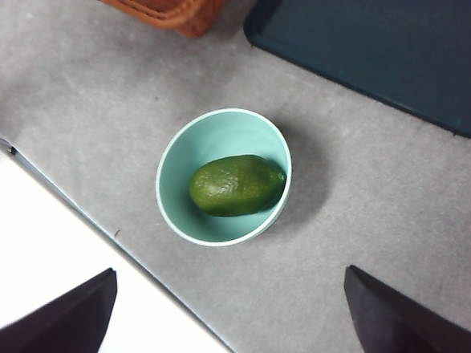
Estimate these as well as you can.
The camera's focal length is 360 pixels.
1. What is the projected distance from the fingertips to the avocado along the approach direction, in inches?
Around 6.8 inches to go.
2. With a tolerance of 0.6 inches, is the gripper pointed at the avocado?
nope
